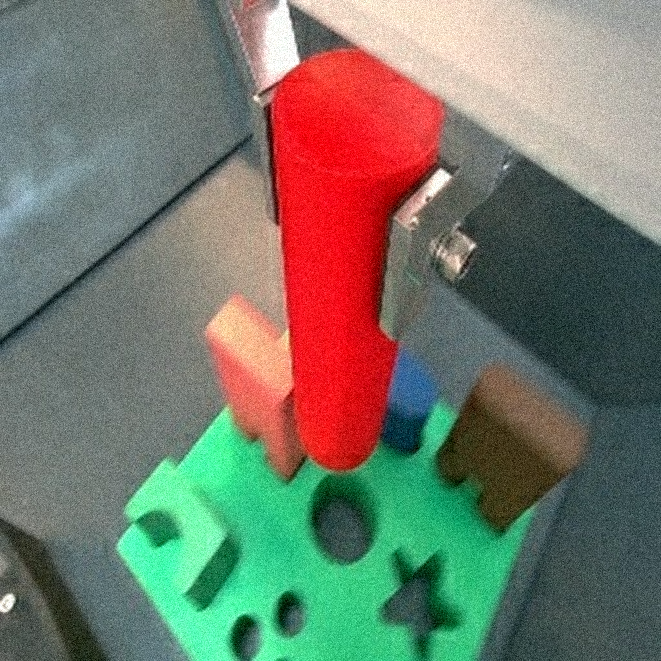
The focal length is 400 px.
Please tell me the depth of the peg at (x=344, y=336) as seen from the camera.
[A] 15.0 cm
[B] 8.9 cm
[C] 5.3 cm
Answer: [A] 15.0 cm
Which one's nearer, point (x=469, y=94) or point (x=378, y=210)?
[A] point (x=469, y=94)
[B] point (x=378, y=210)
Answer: [A] point (x=469, y=94)
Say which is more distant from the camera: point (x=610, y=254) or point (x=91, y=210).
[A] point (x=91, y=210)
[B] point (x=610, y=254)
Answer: [A] point (x=91, y=210)
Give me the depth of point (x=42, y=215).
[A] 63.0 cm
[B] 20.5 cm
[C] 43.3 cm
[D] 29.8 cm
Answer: [C] 43.3 cm
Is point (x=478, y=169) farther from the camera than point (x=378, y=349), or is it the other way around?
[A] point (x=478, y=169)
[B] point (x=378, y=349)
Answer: [B] point (x=378, y=349)
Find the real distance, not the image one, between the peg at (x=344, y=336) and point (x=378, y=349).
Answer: 1.8 cm
